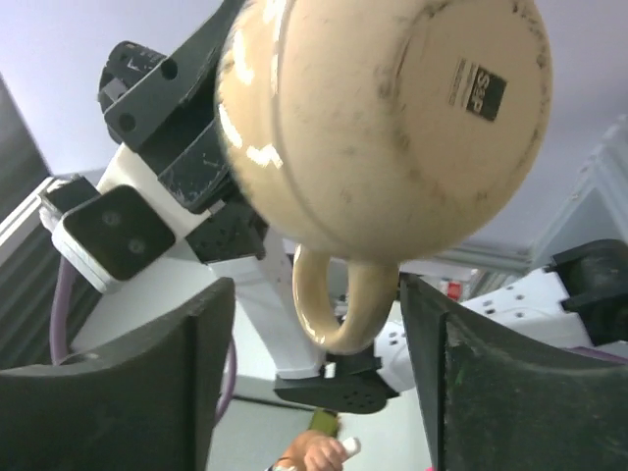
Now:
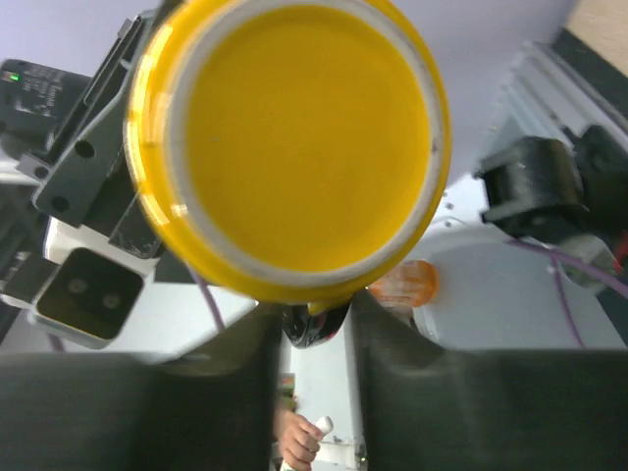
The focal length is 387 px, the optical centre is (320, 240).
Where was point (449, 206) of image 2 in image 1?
[520, 297]
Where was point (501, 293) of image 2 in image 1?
hidden
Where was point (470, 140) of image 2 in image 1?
[549, 205]
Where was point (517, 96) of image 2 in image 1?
[607, 170]
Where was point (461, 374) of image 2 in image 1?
on the gripper
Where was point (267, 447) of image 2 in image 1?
on the gripper
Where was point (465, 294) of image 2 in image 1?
hidden
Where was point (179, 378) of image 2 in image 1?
on the gripper
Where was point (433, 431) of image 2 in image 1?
on the gripper
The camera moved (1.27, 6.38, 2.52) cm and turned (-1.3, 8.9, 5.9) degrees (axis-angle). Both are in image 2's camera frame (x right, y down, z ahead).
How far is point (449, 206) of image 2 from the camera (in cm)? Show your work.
Match in image 1: (520, 297)
Lens distortion: small
With the camera's turn undone = (520, 297) rotated by (1.3, -8.9, -5.9) degrees = (453, 268)
Parallax in y = 268 - 206 = 62 px
Pixels from centre = 268 - 240 = 28 px
Depth = (focal length × move down - pixels from centre × move ahead) / parallax = (387 × 6.38 - 28 × 2.52) / 62 = (2469.06 - 70.56) / 62 = 2398.5 / 62 = 38.7 cm
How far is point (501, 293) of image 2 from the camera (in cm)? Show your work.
Match in image 1: hidden, so can't triangulate
Depth by eye ≈ 57.4 cm
